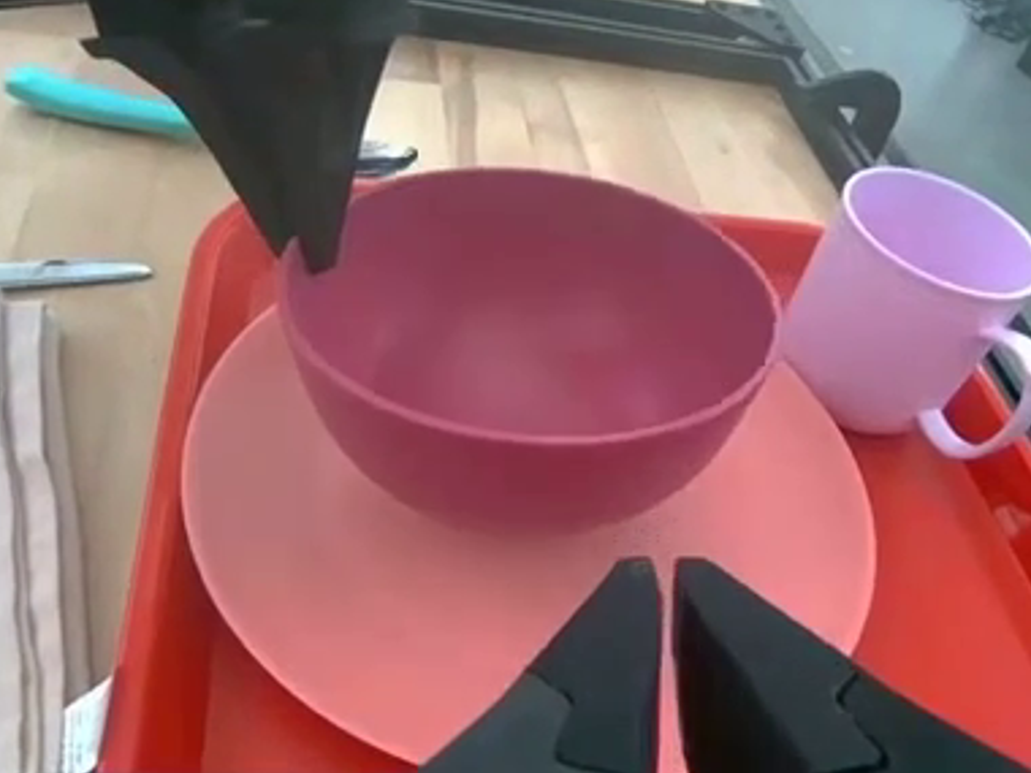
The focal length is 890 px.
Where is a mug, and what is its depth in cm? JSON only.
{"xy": [921, 283], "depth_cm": 33.0}
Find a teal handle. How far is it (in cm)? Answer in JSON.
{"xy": [69, 98], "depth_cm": 41.7}
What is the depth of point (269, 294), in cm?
37.4
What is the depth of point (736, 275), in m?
0.287
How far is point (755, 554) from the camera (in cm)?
32.9
